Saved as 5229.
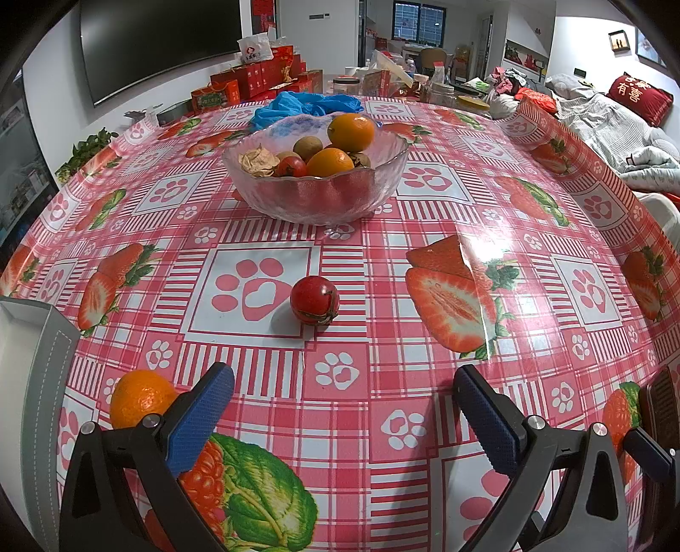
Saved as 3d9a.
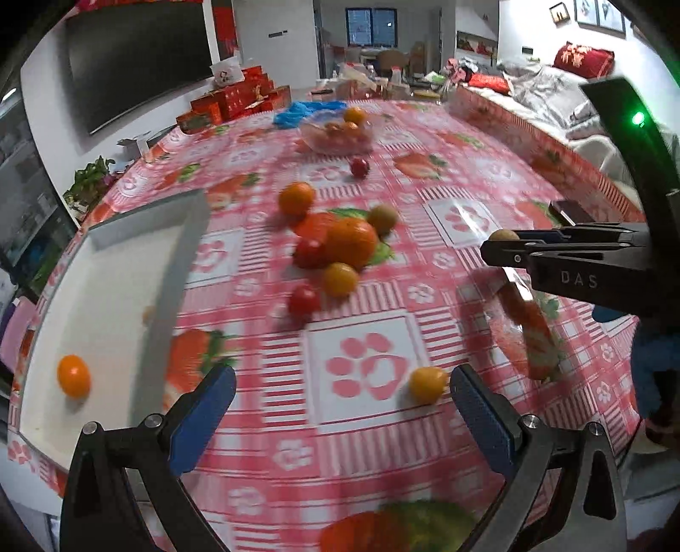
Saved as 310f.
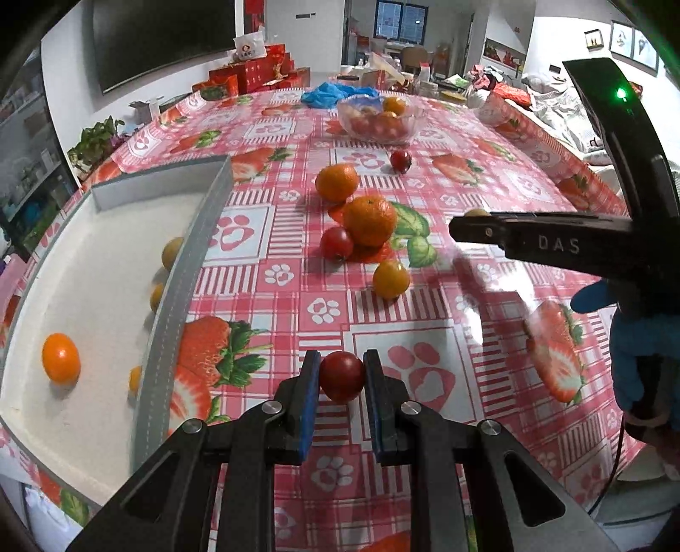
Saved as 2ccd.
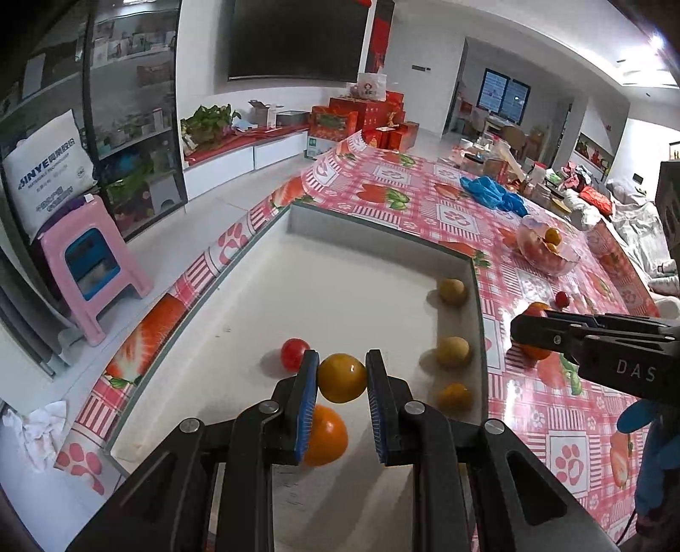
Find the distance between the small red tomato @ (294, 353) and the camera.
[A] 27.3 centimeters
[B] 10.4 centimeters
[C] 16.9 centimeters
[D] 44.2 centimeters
C

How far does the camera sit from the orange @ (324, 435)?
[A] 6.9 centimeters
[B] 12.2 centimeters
B

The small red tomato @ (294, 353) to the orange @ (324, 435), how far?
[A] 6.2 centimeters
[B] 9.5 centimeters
A

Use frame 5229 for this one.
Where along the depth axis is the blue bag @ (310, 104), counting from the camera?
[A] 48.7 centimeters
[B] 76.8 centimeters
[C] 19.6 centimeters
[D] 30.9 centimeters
D

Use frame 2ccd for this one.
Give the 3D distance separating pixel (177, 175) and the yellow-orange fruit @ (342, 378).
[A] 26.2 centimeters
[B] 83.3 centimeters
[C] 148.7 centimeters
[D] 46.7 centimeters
C

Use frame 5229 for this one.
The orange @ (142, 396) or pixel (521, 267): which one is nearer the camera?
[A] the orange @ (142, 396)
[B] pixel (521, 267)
A

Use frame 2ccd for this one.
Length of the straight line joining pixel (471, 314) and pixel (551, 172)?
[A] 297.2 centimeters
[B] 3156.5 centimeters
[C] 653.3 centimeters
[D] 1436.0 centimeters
A

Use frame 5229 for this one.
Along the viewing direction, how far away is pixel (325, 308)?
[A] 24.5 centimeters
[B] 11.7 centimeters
B

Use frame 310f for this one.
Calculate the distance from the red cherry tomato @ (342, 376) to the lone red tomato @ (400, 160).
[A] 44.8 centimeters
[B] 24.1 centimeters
B

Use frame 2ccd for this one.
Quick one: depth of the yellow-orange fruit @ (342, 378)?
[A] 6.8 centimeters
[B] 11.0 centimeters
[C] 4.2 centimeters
B

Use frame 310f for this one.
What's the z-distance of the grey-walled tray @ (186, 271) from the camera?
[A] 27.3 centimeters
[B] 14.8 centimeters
B

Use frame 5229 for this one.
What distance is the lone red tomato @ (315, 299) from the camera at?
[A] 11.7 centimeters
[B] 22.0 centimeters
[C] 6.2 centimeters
A

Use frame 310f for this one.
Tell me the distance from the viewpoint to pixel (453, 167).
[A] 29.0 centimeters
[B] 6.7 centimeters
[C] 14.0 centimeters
A

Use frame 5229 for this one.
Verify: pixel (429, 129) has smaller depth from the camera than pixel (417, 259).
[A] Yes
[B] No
B

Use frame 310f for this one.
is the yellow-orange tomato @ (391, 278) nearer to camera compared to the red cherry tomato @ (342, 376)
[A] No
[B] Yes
A

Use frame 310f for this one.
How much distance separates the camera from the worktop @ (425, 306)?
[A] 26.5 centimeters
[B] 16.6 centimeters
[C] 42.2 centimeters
B

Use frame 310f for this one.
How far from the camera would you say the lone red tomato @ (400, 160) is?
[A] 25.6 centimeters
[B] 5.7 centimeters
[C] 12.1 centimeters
A

